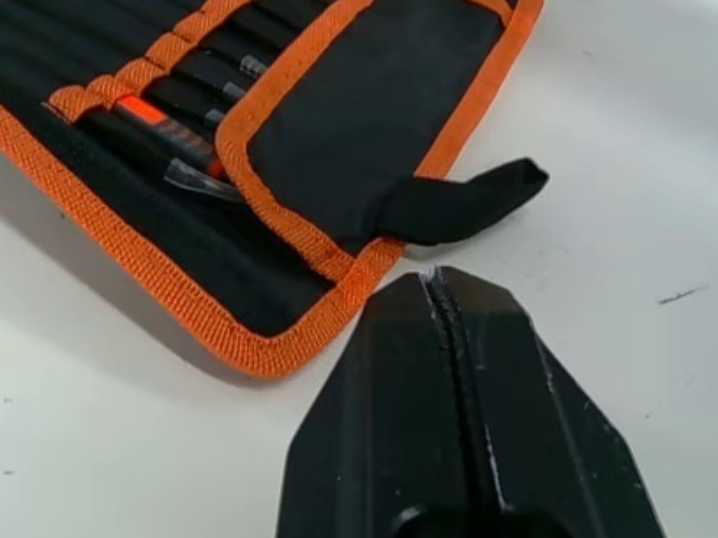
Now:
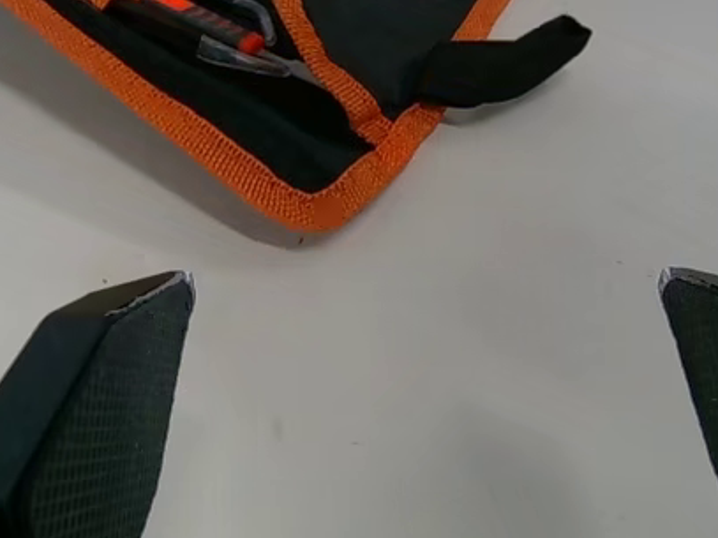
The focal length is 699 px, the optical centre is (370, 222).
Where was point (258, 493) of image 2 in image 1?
[201, 399]
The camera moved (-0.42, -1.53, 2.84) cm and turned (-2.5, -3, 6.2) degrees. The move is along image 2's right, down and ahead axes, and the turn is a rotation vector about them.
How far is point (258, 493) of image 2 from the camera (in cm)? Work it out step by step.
Match in image 1: (201, 399)
Lens distortion: small
With the camera's turn undone = (201, 399) rotated by (2.5, 3, -6.2) degrees = (259, 380)
Parallax in y = 380 - 493 = -113 px
Pixels from centre = 380 - 222 = 158 px
Depth = (focal length × move down - pixels from centre × move ahead) / parallax = (699 × (-1.53) - 158 × 2.84) / (-113) = (-1069.47 - 448.72) / (-113) = -1518.19 / (-113) = 13.4 cm
